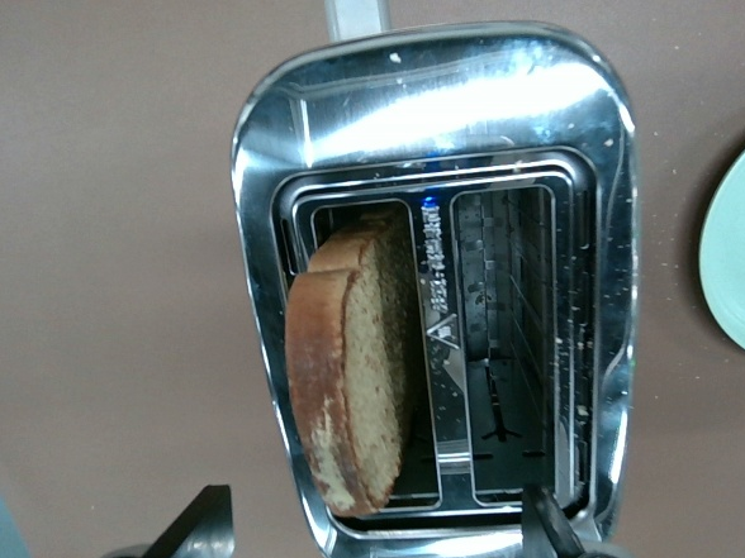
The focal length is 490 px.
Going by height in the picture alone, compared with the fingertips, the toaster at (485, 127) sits higher.
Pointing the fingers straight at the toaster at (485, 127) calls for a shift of 3.6 cm right and 12.4 cm up.
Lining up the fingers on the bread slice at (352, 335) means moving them 0.9 cm left and 5.3 cm up.
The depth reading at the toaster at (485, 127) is 16.7 cm.
